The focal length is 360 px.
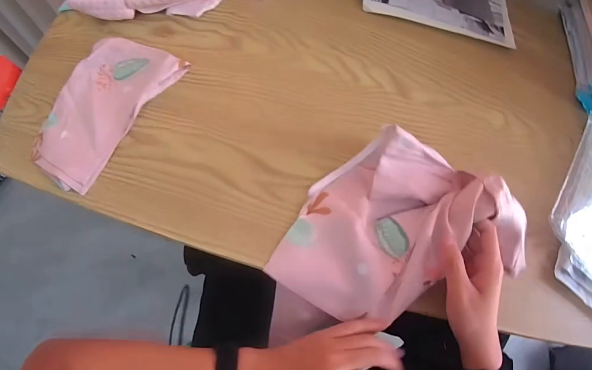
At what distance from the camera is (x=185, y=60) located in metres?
0.478

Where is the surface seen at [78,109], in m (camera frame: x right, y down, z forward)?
(-0.314, -0.115, 0.446)

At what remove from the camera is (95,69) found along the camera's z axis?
18.26 inches

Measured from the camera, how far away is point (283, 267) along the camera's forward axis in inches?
15.06

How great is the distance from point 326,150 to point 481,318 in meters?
0.258

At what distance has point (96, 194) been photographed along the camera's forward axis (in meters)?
0.412

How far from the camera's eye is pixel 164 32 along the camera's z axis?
50.2cm

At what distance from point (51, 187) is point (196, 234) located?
23.2 centimetres

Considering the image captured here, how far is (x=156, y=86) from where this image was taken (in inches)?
17.67

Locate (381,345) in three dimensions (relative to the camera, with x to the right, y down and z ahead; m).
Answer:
(0.084, 0.155, 0.318)

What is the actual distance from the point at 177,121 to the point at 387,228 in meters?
0.291

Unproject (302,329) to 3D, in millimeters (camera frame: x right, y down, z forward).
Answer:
(8, 173, 408)

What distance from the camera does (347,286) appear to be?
1.206 ft

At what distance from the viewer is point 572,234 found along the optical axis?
14.04 inches

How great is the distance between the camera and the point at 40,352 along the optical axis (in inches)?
10.02

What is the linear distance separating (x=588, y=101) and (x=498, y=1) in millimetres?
233
